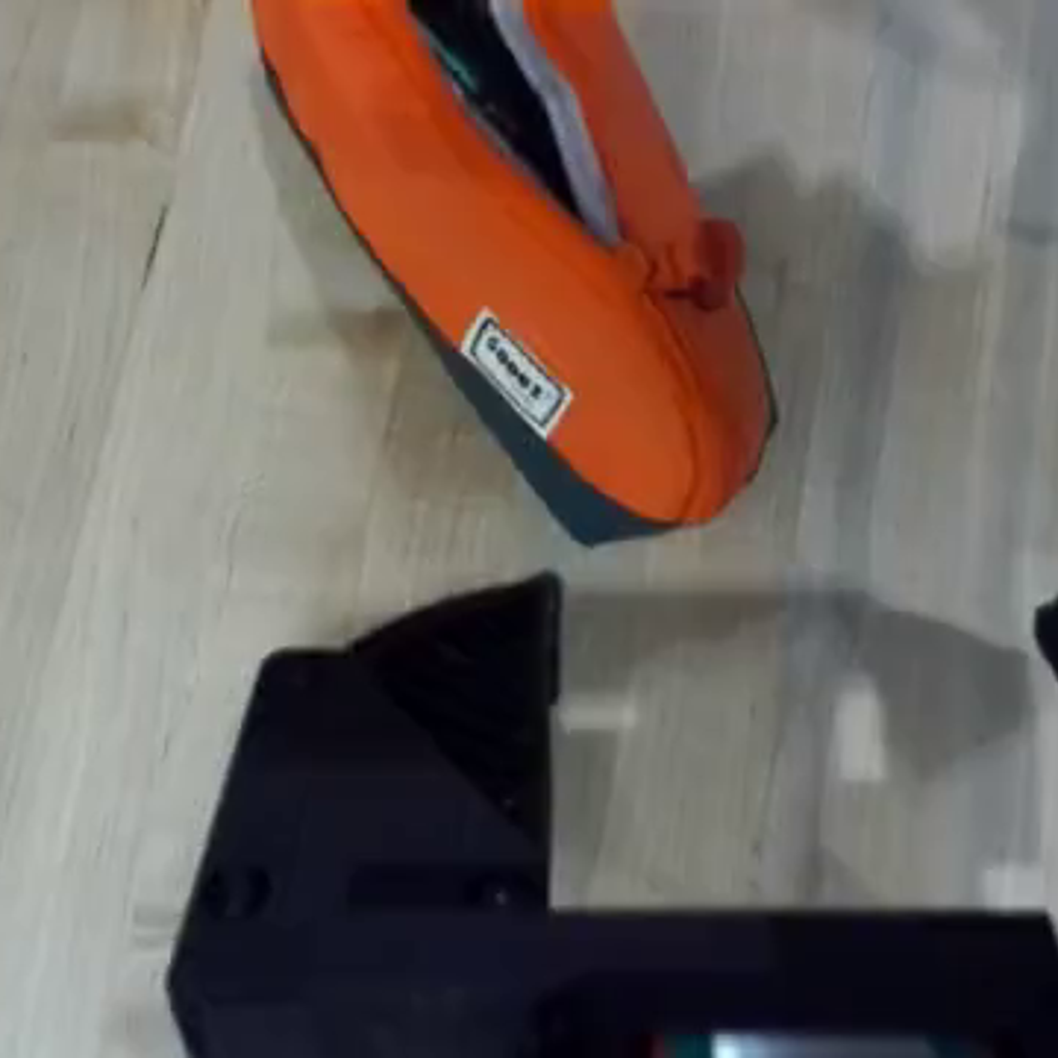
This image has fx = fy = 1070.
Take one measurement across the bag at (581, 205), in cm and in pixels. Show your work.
Physical span ≈ 8.8 cm
Opposite edges: (407, 302), (677, 153)
Apparent span = √((677 − 407)² + (302 − 153)²) = 308 px
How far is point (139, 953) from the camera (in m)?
0.325
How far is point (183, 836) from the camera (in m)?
0.331
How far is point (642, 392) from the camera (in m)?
0.279
